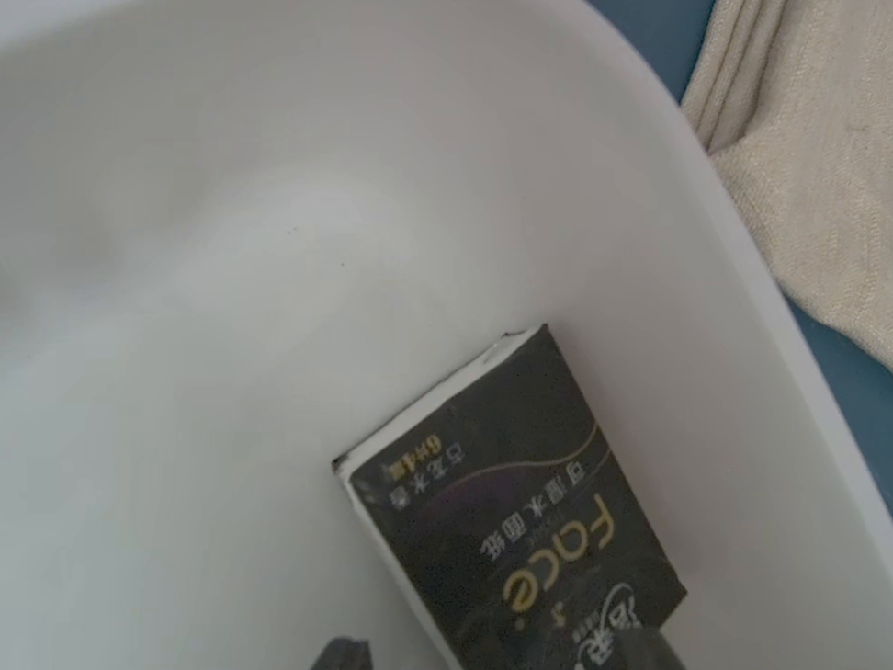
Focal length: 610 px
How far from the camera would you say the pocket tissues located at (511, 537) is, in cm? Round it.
The camera is 11 cm from the pocket tissues located at (511, 537).

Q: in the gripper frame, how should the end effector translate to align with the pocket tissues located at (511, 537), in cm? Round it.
1 cm to the right and 0 cm up to line up with the pocket tissues located at (511, 537).

